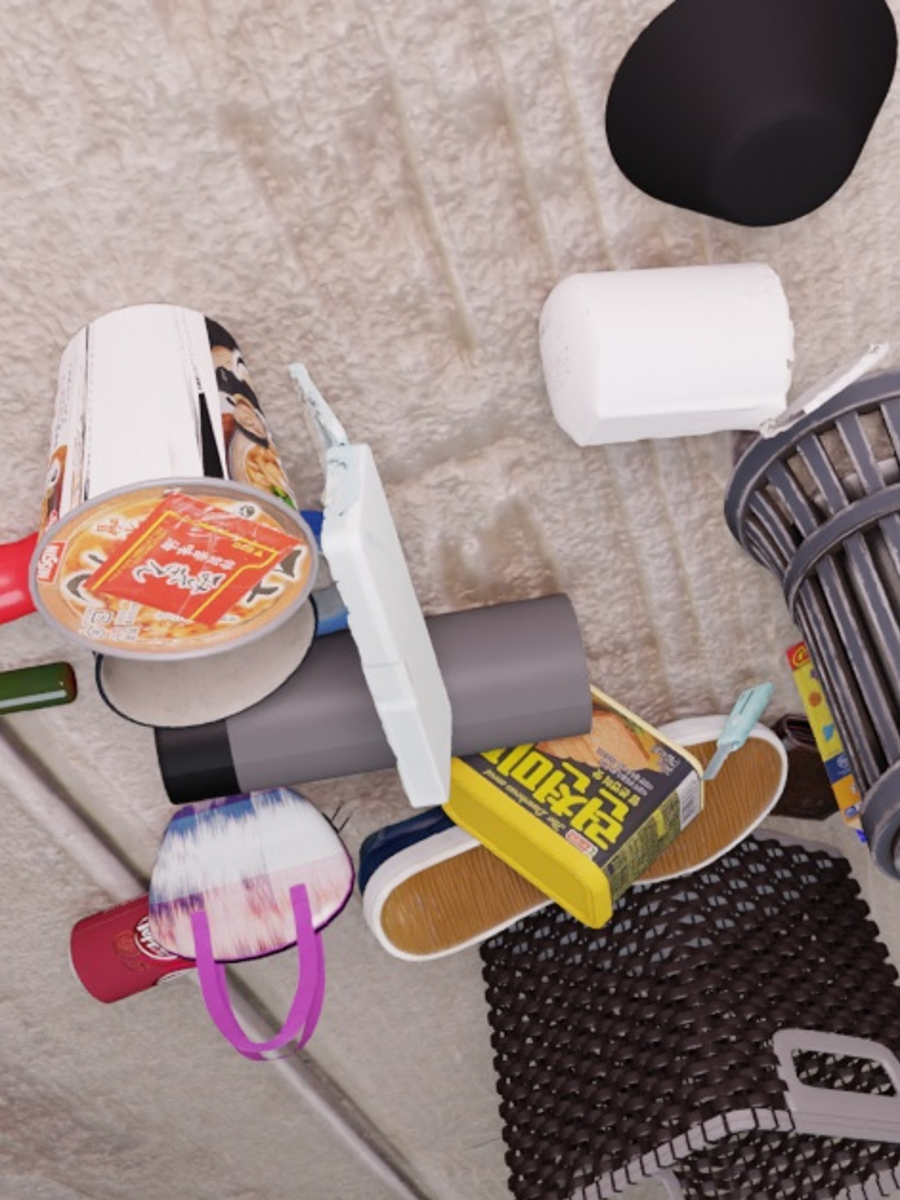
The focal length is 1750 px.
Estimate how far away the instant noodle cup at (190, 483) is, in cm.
78.1
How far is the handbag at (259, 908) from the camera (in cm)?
111.8
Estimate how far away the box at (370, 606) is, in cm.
84.7
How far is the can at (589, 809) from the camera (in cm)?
104.3
